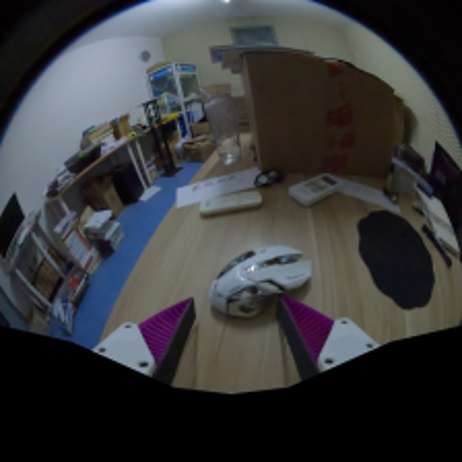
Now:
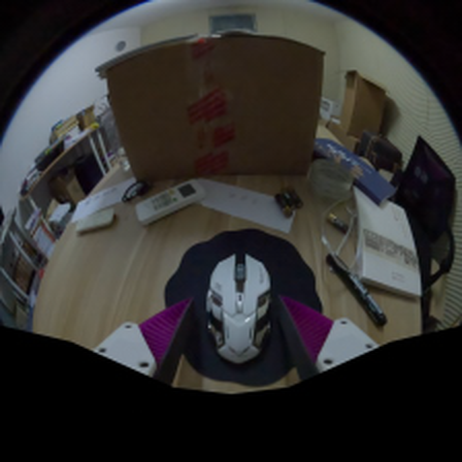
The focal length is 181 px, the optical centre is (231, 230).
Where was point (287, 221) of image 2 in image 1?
[396, 207]
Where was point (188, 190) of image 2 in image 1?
[330, 181]
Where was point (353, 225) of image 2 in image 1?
[425, 210]
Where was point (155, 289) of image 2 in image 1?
[352, 254]
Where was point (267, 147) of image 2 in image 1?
[371, 154]
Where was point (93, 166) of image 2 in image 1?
[133, 176]
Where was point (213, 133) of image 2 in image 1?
[341, 137]
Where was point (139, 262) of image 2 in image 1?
[323, 236]
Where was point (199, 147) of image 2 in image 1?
[329, 147]
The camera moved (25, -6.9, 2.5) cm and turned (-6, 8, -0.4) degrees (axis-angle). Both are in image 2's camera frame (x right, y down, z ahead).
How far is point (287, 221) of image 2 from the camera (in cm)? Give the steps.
In image 1: (396, 207)
Lens distortion: too large to triangulate
Depth by eye: about 29.4 cm
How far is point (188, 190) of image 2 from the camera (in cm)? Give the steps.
In image 1: (330, 181)
Lens distortion: too large to triangulate
Depth by eye: about 33.0 cm
